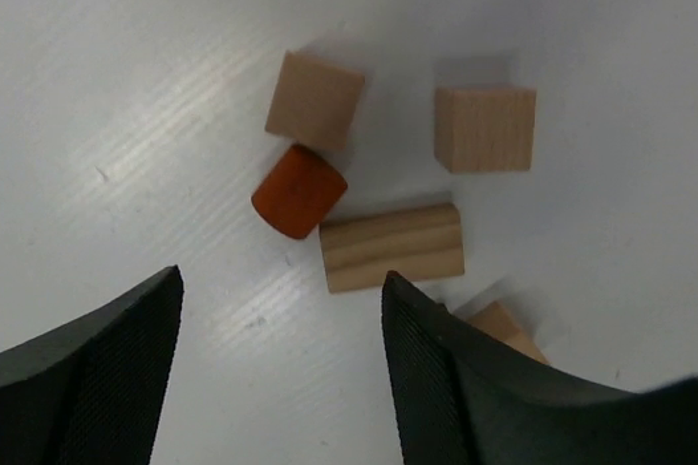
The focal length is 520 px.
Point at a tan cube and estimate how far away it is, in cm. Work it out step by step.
Pixel: (317, 93)
Endpoints: (302, 144), (327, 62)
Size in pixels = √((327 - 302)² + (144 - 62)²) = 86 px
Physical size ≈ 3.1 cm
Distance = focal length × physical size / size in pixels = 520 × 3.1 / 86 = 18.7 cm
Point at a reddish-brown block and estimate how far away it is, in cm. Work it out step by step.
Pixel: (296, 195)
Endpoints: (272, 226), (324, 161)
Size in pixels = √((324 - 272)² + (226 - 161)²) = 83 px
Physical size ≈ 3.3 cm
Distance = focal length × physical size / size in pixels = 520 × 3.3 / 83 = 20.7 cm
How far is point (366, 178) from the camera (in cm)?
22.7
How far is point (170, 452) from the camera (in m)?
0.280
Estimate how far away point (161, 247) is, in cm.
24.3
